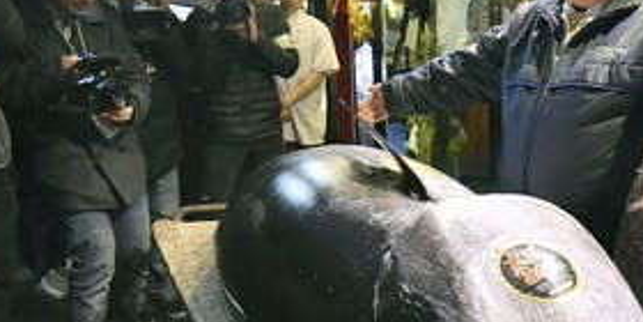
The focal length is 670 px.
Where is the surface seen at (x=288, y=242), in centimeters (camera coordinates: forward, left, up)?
(183, 9, -22)

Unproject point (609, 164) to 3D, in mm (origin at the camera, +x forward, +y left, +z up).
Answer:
(2001, -887, -11)

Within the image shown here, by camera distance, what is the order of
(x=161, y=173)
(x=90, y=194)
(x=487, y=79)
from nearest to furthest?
(x=487, y=79) → (x=90, y=194) → (x=161, y=173)

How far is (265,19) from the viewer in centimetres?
454

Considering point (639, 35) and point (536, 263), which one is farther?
point (639, 35)

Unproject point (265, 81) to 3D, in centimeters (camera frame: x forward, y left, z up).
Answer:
(433, 34, 49)

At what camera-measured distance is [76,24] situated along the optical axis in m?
3.38

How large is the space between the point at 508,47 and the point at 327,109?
3171mm

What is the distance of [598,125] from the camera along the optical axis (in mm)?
2000

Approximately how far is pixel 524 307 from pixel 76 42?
2.83 m

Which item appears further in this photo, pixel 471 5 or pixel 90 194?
pixel 471 5

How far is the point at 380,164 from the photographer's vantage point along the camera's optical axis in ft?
6.67

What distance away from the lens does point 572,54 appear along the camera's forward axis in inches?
82.5

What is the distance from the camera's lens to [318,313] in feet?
5.03

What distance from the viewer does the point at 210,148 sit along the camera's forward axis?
435 cm

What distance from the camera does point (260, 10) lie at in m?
4.55

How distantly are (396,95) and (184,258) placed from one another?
1098 millimetres

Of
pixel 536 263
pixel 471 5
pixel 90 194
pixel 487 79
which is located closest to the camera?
pixel 536 263

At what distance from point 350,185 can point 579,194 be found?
76cm

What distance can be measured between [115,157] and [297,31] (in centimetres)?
215

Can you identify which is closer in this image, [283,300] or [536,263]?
[536,263]

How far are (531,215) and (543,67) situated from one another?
3.25 feet

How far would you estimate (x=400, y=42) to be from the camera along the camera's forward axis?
19.8 feet
